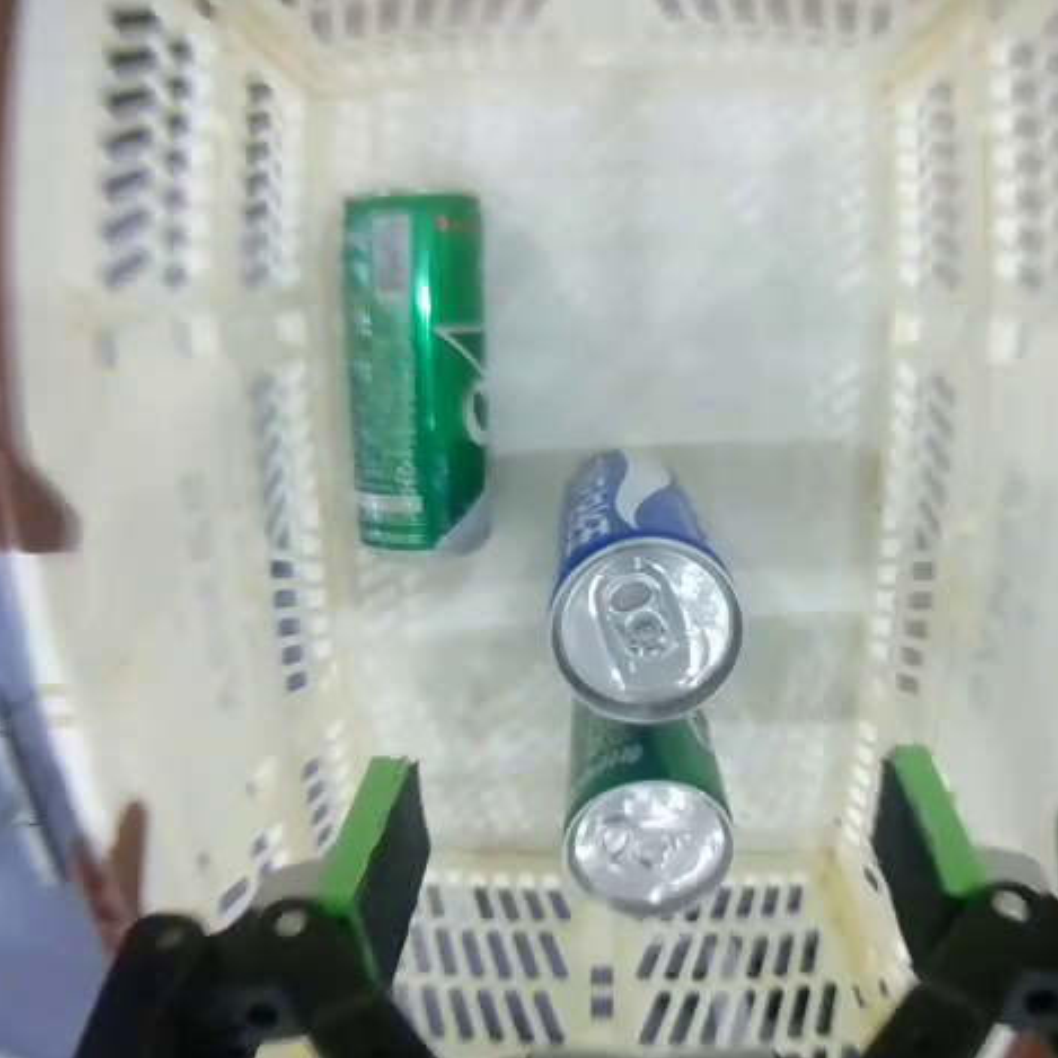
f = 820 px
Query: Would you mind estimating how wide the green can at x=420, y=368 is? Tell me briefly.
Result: Best guess: 0.048 m.
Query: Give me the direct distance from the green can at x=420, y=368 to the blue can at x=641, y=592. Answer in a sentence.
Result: I'd say 0.118 m.
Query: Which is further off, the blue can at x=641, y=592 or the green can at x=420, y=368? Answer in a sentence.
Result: The green can is the farther one.
